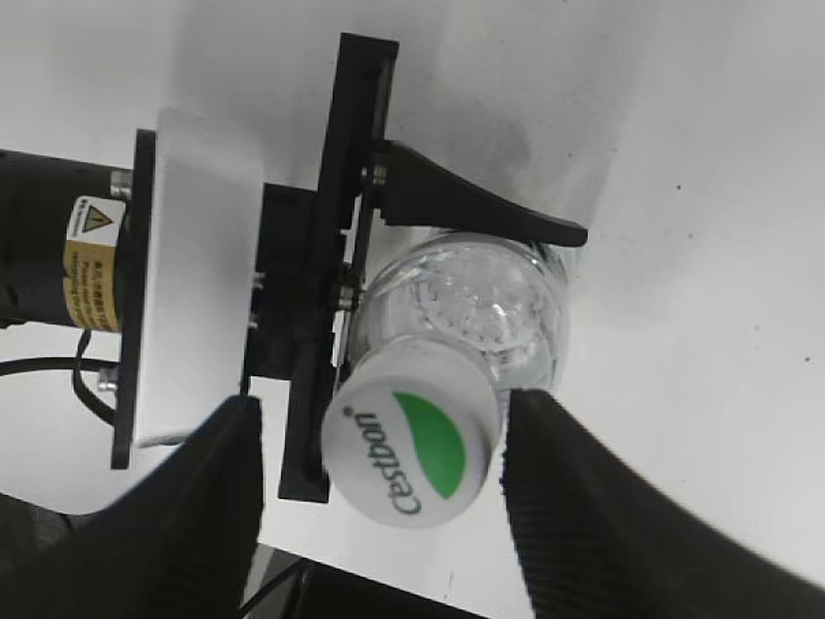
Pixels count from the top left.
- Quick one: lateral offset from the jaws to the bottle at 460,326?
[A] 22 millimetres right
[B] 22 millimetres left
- A
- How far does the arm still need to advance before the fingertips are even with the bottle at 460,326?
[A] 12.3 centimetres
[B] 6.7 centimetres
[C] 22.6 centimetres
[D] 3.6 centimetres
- B
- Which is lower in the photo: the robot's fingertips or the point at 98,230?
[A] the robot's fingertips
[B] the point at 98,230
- A
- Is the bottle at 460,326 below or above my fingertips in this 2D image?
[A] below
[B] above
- B
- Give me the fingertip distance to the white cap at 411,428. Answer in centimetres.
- 0.9 centimetres.
